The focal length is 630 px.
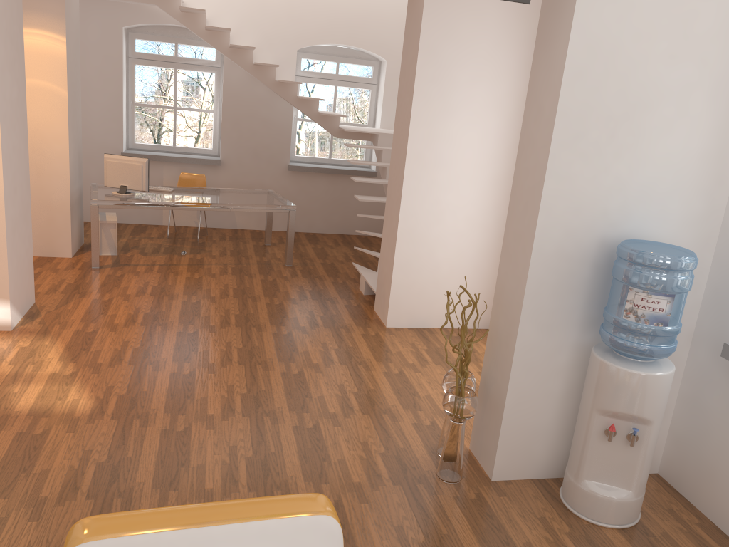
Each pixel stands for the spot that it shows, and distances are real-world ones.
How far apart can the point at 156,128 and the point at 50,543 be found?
890 centimetres

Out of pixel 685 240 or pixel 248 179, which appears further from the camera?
pixel 248 179

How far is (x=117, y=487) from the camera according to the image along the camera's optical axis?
327 cm

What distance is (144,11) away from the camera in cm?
827

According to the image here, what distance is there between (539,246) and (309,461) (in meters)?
1.79

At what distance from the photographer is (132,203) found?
22.2 ft

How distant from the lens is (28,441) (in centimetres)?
358

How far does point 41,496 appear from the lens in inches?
124

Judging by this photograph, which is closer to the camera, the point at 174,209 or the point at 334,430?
the point at 334,430

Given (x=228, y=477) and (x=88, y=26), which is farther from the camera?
(x=88, y=26)

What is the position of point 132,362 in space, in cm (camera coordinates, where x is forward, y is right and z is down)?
(469, -173, 66)

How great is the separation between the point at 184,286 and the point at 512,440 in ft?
13.3

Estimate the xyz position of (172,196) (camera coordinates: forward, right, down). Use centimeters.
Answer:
(721, -219, -87)

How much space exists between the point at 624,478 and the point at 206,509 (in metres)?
2.26

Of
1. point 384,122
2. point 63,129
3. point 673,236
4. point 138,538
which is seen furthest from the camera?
point 384,122

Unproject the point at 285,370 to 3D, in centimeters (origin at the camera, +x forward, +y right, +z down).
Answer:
(483, -60, 74)

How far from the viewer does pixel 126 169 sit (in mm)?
7026

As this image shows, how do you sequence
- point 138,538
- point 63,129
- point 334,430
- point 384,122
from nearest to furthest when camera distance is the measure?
1. point 138,538
2. point 334,430
3. point 63,129
4. point 384,122

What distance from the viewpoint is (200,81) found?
1061 centimetres

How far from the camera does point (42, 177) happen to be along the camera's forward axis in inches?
268

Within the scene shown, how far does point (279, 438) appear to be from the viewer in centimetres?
388

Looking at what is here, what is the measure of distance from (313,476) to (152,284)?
3652 mm

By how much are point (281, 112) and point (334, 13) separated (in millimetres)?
1537
